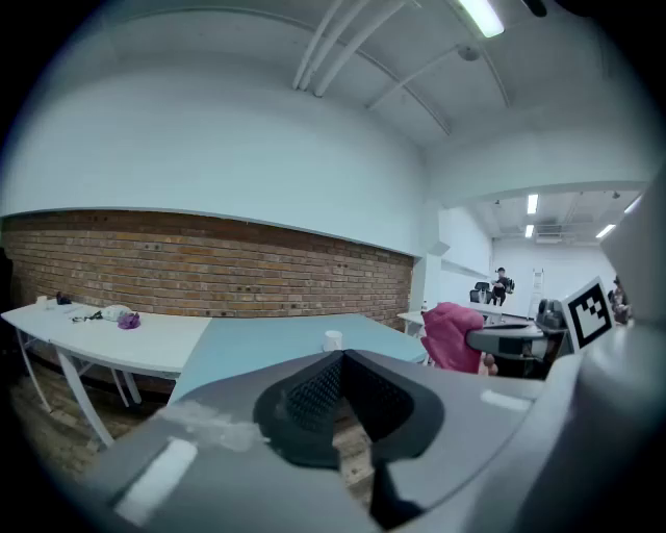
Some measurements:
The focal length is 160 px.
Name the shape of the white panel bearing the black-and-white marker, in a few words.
Roughly square
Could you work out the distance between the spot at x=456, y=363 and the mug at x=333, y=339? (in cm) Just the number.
45.3
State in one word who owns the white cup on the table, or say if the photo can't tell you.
Unknown
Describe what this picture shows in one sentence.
A wide-angle view from a gripper shows a bright room with tables, a white cup, a pink item held in another gripper, and a wall that is brick below and white above.
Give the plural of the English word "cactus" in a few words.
Cacti or cactuses
